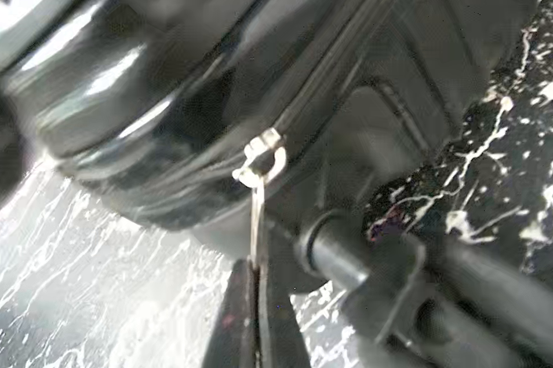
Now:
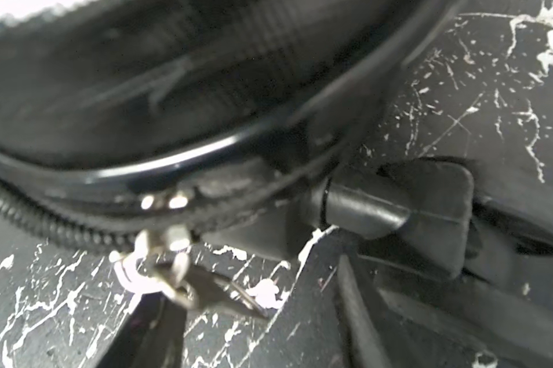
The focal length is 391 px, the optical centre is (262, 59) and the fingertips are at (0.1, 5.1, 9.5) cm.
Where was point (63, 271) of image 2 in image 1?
[220, 257]
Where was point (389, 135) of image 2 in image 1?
[530, 153]
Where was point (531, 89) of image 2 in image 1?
out of view
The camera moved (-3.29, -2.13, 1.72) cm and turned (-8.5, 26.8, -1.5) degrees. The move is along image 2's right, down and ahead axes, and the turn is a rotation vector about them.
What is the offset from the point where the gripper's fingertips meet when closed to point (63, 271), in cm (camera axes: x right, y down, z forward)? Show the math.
In image 1: (220, 257)
Lens distortion: small
With the camera's turn undone = (220, 257) rotated by (8.5, -26.8, 1.5) degrees = (14, 212)
Parallax in y = 212 - 271 = -59 px
Pixels from centre = 212 - 59 = 153 px
Depth = (focal length * move down - pixels from centre * move ahead) / parallax = (391 * (-2.13) - 153 * 1.72) / (-59) = (-832.83 - 263.16) / (-59) = -1095.99 / (-59) = 18.6 cm
Right of the camera ≈ -9.5 cm
Down from the camera ≈ 9.5 cm
From the fingertips = (right, down, depth) - fingertips = (-9.5, 9.5, 18.6) - (0.1, 5.1, 9.5) = (-9.6, 4.4, 9.1) cm
Between the fingers? no
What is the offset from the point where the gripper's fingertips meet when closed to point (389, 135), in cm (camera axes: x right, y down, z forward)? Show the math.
In image 1: (530, 153)
Lens distortion: small
With the camera's turn undone = (530, 153) rotated by (8.5, -26.8, 1.5) degrees = (310, 86)
Parallax in x = 310 - 389 = -79 px
Pixels from centre = 310 - 262 = 48 px
Depth = (focal length * move right - pixels from centre * move ahead) / parallax = (391 * (-3.29) - 48 * 1.72) / (-79) = (-1286.39 - 82.56) / (-79) = -1368.95 / (-79) = 17.3 cm
Right of the camera ≈ 5.6 cm
Down from the camera ≈ 3.2 cm
From the fingertips = (right, down, depth) - fingertips = (5.6, 3.2, 17.3) - (0.1, 5.1, 9.5) = (5.5, -1.9, 7.8) cm
Between the fingers? no
